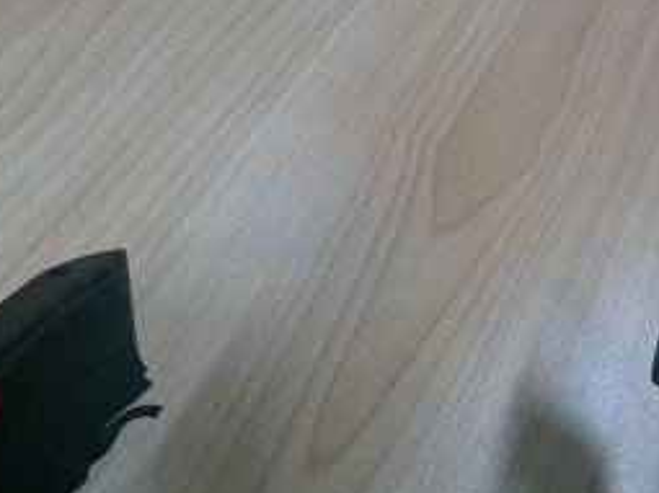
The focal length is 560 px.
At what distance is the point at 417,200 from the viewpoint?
135mm

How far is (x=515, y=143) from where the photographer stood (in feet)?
0.47

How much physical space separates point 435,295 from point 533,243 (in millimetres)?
27

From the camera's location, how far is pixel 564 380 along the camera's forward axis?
4.40 inches

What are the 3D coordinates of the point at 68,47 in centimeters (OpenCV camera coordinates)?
(-7.4, -5.6, 16.2)

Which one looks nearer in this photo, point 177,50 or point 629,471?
point 629,471

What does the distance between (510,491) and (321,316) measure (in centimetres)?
5.0

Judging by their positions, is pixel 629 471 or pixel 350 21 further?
pixel 350 21

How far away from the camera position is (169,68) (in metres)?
0.16

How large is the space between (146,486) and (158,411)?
14 mm

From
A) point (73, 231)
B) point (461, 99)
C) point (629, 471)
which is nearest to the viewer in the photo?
point (629, 471)

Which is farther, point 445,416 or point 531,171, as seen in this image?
point 531,171

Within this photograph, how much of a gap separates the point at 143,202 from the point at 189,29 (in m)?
0.06

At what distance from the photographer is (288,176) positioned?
0.14 m

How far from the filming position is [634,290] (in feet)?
0.40

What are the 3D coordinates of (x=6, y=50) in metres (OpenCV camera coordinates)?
(-0.091, -0.055, 0.161)

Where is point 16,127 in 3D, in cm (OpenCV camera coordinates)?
(-8.0, -3.1, 14.6)

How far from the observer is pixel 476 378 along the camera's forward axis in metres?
0.11

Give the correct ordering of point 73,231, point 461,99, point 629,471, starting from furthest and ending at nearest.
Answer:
point 461,99, point 73,231, point 629,471

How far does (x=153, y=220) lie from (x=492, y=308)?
0.260ft

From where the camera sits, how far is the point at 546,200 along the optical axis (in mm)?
135

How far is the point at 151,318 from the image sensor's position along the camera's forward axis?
119mm

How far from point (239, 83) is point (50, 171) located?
0.174ft
